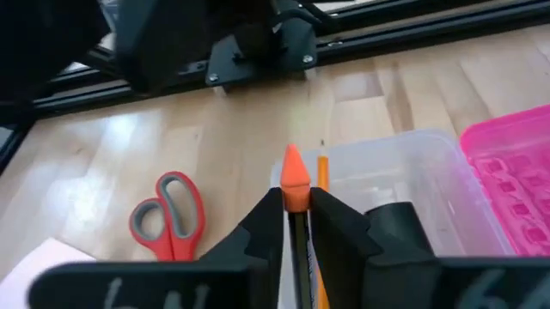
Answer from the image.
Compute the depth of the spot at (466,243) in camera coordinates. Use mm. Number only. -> 175
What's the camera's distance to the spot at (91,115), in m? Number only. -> 0.378
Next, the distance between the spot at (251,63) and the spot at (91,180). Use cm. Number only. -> 22.1
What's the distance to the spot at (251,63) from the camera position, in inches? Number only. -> 11.8
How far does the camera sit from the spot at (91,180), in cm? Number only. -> 31.0
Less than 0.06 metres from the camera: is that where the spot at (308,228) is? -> No.
